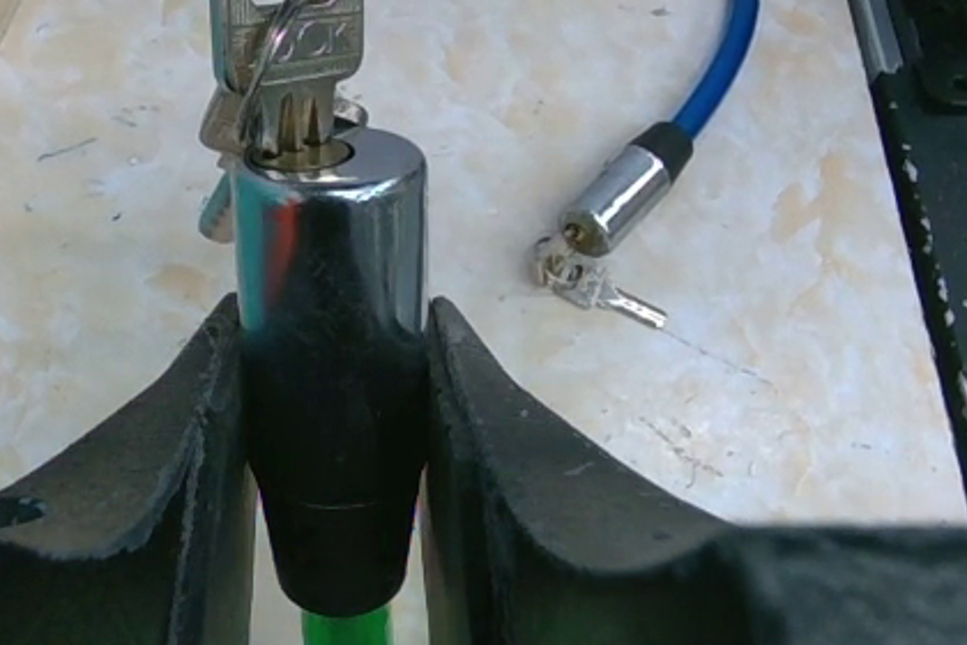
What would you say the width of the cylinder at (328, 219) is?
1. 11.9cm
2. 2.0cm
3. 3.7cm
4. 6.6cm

2

